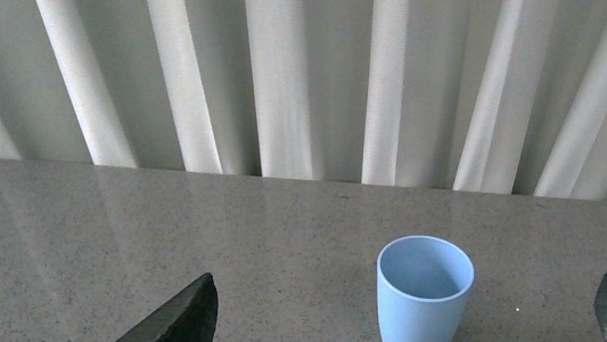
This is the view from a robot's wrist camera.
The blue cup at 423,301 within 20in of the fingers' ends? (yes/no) Yes
